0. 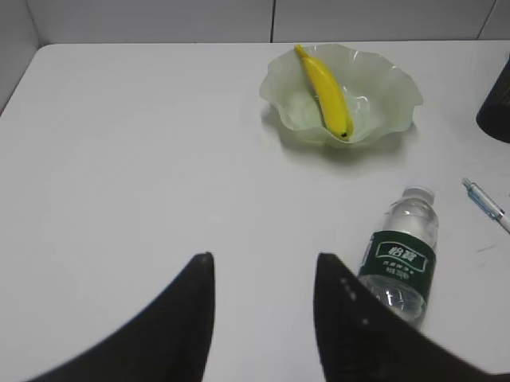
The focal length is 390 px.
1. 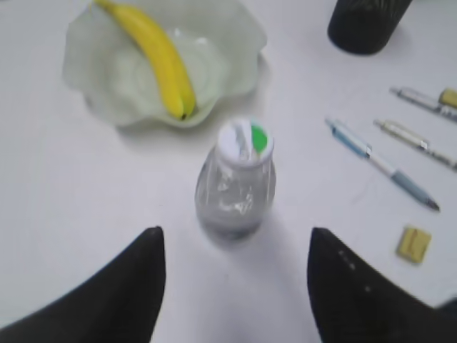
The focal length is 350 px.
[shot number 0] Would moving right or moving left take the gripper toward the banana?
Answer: right
